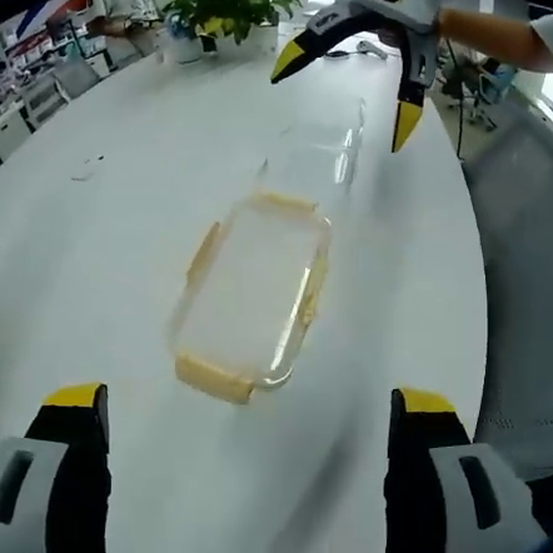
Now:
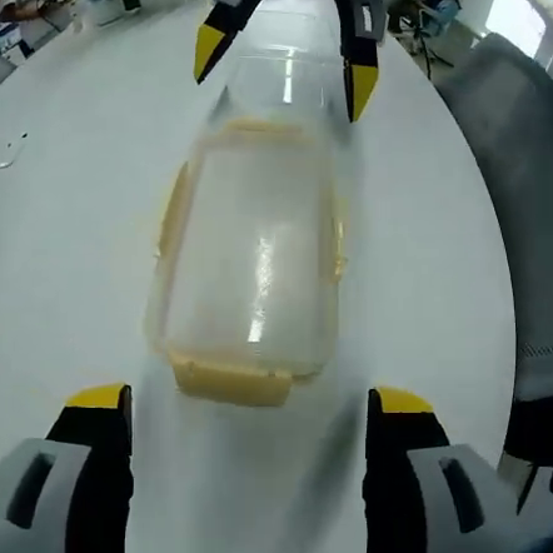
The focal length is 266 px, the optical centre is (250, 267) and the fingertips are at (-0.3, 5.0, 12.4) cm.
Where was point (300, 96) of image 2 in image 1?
[322, 178]
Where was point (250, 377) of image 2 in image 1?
[223, 377]
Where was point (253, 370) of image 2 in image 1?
[226, 373]
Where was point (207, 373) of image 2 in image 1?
[195, 368]
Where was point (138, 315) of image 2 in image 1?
[161, 322]
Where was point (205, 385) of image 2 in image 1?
[192, 377]
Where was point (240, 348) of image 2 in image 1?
[223, 356]
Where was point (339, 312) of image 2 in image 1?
[302, 347]
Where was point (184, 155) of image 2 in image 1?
[221, 212]
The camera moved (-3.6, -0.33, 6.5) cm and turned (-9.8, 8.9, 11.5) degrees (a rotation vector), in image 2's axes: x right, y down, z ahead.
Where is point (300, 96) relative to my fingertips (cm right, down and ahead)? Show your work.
Same point in image 1: (322, 178)
Lens distortion: too large to triangulate
Depth by eye ≈ 22.9 cm
Right of the camera ≈ 5.2 cm
Down from the camera ≈ -17.5 cm
Offset = (right, down, depth) − fingertips = (5.2, -17.5, 22.9) − (-0.3, 5.0, 12.4) = (5.5, -22.5, 10.5) cm
Between the fingers? no
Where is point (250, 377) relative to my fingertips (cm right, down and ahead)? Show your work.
Same point in image 1: (223, 377)
Lens distortion: small
With the camera's turn undone = (223, 377) rotated by (9.8, -8.9, -11.5) degrees = (201, 336)
Parallax in x = 201 − 250 = -49 px
Pixels from centre = 201 − 250 = -49 px
Depth = (focal length × move right − pixels from centre × move ahead) ÷ parallax = (266 × (-3.6) − (-49) × 6.5) ÷ (-49) = (-957.6 − (-318.5)) ÷ (-49) = -639.1 ÷ (-49) = 13.0 cm
Right of the camera ≈ 0.0 cm
Down from the camera ≈ 5.8 cm
Offset = (right, down, depth) − fingertips = (0.0, 5.8, 13.0) − (-0.3, 5.0, 12.4) = (0.3, 0.8, 0.6) cm
Between the fingers? maybe
